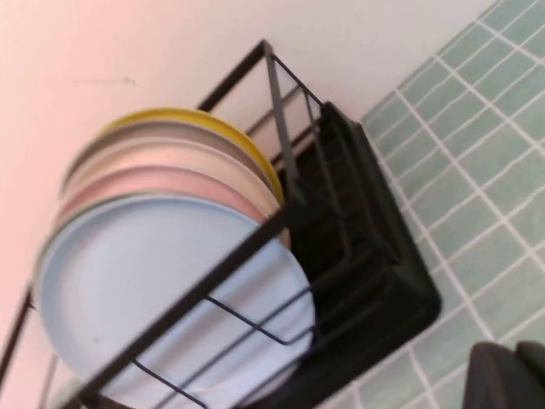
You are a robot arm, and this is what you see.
Prompt: Distance of the green tiled table located at x=511, y=204 from the lens? Use millimeters.
Response: approx. 371 mm

Prompt: What's the length of the vector from pixel x=29, y=90 to the plate located at x=158, y=292? Use millimeters.
Response: approx. 231 mm

Prompt: Compute the depth of pixel x=432, y=394 in camera coordinates. Use millimeters.
Response: approx. 328 mm

Prompt: Find the distance between the plate located at x=158, y=292 and the camera. Use millimeters.
Response: approx. 424 mm

Prompt: Compute the depth of pixel x=29, y=90 in camera coordinates. Use millimeters.
Response: approx. 523 mm

Prompt: depth from camera for pixel x=208, y=317
Use millimeters.
Response: approx. 413 mm

Prompt: How far does the camera sit from pixel x=253, y=392? Use millimeters.
Response: approx. 409 mm

Prompt: Is pixel x=270, y=22 less than 300 mm away from where the picture was taken? Answer yes or no.
Response: no

